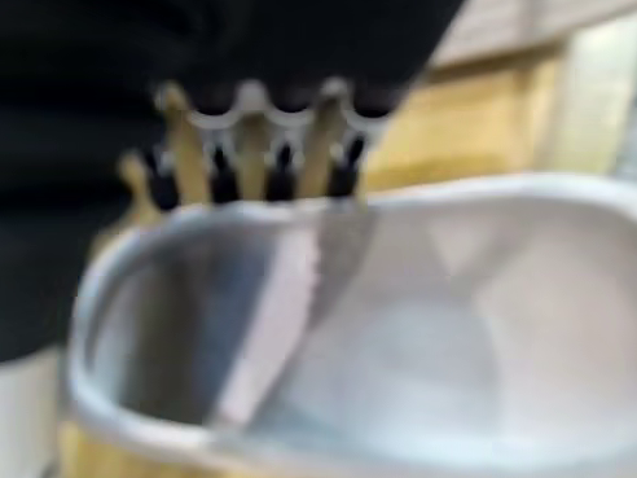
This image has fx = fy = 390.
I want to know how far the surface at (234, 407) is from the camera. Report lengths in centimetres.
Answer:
About 9.7 centimetres from the camera.
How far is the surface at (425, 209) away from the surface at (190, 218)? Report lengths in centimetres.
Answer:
Straight line: 6.9 centimetres.
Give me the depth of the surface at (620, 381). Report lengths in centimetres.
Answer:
Maybe 7.6 centimetres.
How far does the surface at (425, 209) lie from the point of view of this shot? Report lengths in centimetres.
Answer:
Roughly 10.2 centimetres from the viewpoint.
